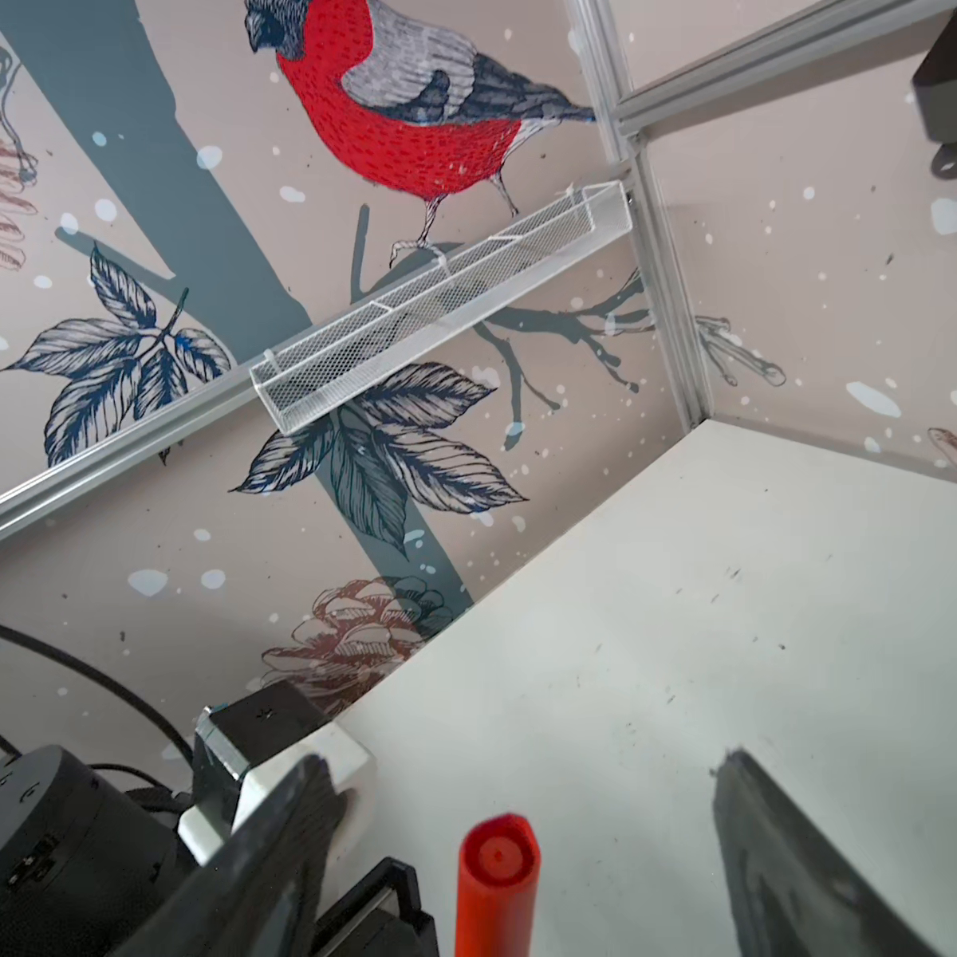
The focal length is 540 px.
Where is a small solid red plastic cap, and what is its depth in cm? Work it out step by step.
Location: (498, 852)
Opposite edges: (459, 884), (536, 888)
Span in the image = sqrt((536 - 459)**2 + (888 - 884)**2) = 77 px
Physical span ~ 1.5 cm
Distance = focal length * physical span / span in the image = 540 * 1.5 / 77 = 10.5 cm
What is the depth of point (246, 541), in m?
0.617
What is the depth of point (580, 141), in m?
0.694
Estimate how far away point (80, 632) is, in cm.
56.0
